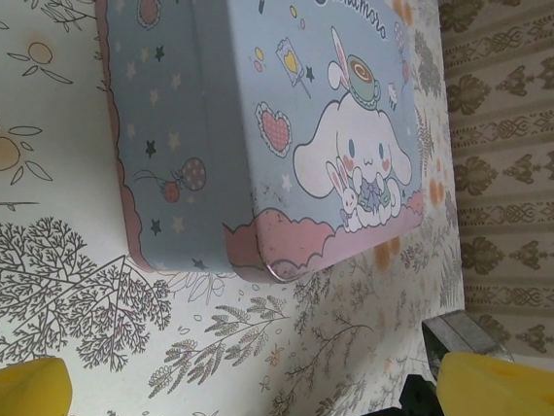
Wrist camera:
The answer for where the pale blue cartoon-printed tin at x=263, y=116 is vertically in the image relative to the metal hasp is up.
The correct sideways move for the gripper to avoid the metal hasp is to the left.
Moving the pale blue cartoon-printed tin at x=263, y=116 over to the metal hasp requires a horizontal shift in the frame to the right.
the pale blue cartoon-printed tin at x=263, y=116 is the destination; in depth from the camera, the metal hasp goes closer
